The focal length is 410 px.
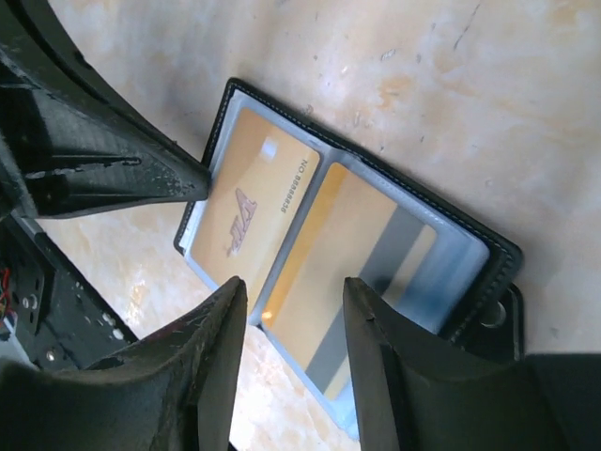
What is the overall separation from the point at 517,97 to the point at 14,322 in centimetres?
45.0

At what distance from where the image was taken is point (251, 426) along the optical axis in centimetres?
22.3

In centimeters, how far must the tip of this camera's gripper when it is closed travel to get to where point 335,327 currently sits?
3.1

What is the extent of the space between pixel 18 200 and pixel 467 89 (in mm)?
195

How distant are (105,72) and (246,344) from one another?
0.684ft

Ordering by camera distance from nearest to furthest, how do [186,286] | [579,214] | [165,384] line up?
[165,384]
[579,214]
[186,286]

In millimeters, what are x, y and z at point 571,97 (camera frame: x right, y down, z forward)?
(86, -40, 125)

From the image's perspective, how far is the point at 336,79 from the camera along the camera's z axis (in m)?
0.175

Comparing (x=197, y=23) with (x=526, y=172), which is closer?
(x=526, y=172)

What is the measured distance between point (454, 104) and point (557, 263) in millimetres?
65

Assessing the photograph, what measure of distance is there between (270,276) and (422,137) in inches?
3.53

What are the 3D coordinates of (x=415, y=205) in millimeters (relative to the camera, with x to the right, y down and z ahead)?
(41, -7, 145)

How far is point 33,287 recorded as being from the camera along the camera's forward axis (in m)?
0.353

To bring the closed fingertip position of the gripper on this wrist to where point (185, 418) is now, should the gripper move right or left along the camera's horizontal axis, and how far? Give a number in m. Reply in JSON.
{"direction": "left", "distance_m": 0.019}

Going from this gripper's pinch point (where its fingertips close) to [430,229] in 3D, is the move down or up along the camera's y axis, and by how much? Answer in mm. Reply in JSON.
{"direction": "up", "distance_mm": 20}

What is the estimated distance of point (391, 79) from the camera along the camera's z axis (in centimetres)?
16.0

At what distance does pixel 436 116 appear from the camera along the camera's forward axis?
0.151m

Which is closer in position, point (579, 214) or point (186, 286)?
point (579, 214)

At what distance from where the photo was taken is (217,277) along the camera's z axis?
0.210m

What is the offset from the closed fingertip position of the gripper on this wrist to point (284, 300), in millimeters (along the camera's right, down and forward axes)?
(-6, 12, 36)

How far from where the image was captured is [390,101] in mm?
161

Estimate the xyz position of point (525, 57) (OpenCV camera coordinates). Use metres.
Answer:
(0.074, -0.055, 0.132)

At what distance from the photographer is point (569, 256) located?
0.423ft

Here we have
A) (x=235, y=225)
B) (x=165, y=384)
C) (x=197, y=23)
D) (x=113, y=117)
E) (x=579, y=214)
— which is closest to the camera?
(x=165, y=384)

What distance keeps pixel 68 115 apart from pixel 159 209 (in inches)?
3.57

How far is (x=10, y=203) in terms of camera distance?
18.4 cm
